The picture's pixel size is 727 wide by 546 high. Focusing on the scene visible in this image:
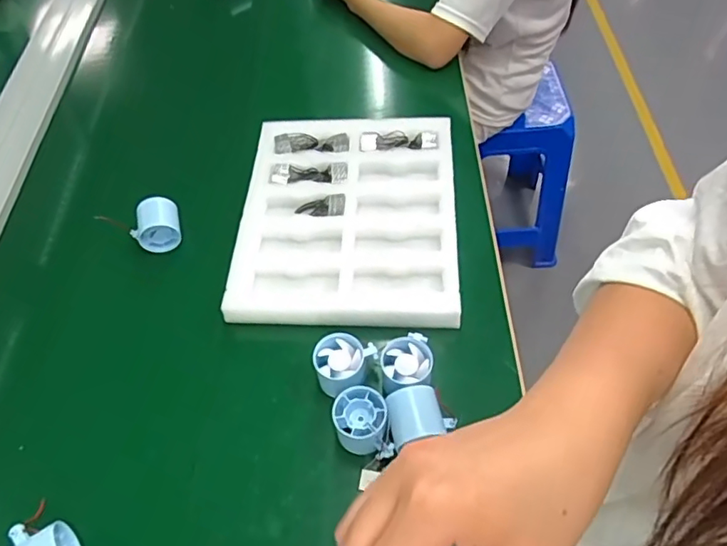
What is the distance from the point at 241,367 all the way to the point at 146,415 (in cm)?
12.1

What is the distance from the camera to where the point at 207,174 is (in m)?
1.59

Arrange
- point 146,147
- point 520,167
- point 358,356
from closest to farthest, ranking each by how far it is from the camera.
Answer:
1. point 358,356
2. point 146,147
3. point 520,167

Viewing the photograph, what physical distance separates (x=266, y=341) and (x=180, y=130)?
1005mm

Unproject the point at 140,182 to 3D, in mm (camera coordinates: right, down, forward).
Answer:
(-636, -257, 1599)

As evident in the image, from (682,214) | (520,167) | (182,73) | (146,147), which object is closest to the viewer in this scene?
(682,214)

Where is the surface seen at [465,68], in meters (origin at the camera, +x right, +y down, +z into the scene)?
(0.201, -0.405, 1.131)

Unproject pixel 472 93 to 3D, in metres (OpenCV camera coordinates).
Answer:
(0.226, -0.371, 1.181)

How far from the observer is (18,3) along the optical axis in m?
1.39

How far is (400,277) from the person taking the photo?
2.321ft

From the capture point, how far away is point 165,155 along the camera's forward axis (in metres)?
1.55

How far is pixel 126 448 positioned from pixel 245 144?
103.9cm

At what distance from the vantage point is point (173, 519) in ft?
2.01

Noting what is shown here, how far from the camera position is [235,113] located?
4.781 ft

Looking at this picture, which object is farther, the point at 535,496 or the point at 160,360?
the point at 160,360

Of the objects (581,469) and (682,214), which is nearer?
(581,469)

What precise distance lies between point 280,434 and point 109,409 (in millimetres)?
211

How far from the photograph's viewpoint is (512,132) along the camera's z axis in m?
1.28

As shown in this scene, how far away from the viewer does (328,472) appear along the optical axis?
0.58 metres

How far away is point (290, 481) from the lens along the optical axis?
58.4cm

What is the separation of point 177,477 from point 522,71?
99.3 cm

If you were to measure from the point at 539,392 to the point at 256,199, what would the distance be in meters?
0.59

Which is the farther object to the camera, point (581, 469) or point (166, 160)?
point (166, 160)
